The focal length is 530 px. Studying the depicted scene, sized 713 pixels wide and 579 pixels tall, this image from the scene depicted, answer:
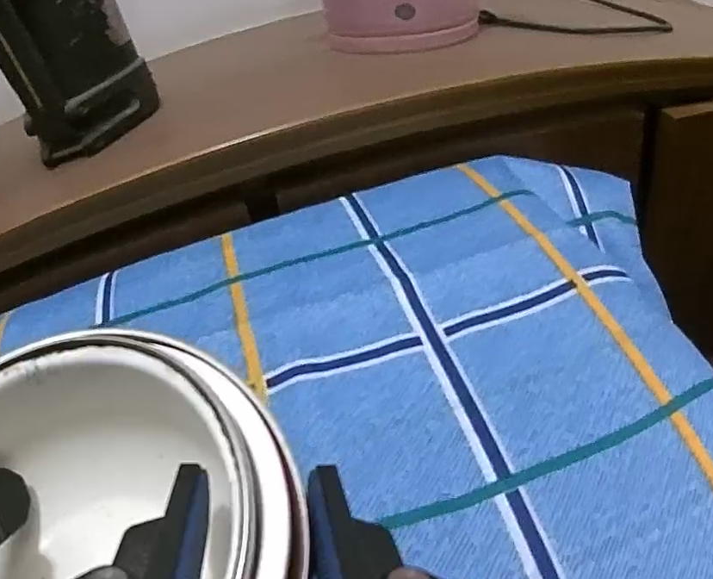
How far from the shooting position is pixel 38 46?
0.305 metres

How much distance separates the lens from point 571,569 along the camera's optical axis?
0.147 m

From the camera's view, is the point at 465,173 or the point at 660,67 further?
the point at 660,67

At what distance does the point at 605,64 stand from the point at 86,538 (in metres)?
0.435

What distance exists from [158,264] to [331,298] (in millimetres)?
120

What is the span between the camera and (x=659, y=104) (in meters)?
0.388

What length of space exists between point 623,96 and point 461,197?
206 millimetres

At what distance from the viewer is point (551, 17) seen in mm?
467

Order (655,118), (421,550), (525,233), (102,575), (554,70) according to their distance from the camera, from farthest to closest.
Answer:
(655,118) → (554,70) → (525,233) → (421,550) → (102,575)

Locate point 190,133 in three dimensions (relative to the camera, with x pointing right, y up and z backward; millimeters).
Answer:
(-112, 112, -349)

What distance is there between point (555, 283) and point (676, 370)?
73mm

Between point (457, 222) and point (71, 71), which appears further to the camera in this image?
point (71, 71)

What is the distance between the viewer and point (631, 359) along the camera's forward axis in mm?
206

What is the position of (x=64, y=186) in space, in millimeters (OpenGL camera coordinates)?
(-202, 78, -328)

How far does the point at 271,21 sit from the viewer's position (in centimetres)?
62.9

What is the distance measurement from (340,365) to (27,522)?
143 millimetres

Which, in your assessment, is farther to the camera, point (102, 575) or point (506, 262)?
point (506, 262)

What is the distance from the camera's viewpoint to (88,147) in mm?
356

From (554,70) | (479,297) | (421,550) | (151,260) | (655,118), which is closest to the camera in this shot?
(421,550)

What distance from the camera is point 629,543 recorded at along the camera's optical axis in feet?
0.490

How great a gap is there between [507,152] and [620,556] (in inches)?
11.65

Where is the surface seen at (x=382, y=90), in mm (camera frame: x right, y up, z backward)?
(22, 137, -348)

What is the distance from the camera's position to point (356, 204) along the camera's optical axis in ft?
1.065
